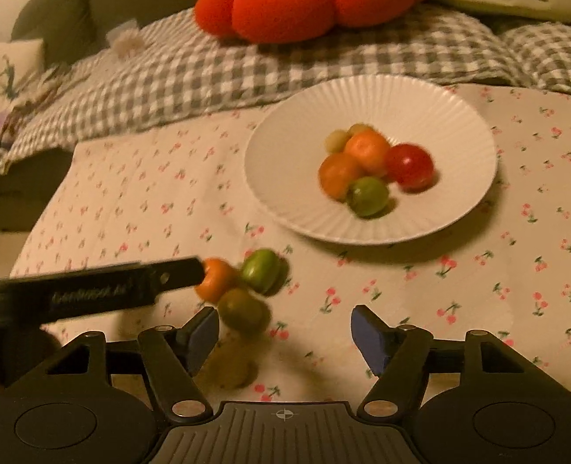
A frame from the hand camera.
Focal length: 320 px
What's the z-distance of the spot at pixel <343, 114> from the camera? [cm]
30.9 cm, roughly.

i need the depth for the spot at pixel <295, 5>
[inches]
12.0 in.

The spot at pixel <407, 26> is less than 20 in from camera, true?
Yep.

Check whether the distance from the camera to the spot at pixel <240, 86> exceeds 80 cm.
Nope.

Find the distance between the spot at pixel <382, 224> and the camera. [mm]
About 215 mm.

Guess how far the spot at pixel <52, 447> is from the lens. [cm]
It's roughly 3.7 cm from the lens.

